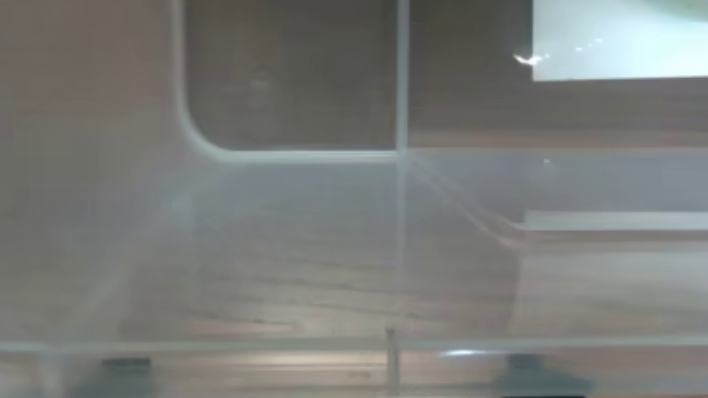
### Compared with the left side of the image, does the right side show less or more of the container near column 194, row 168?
less

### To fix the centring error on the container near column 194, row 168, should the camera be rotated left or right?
left

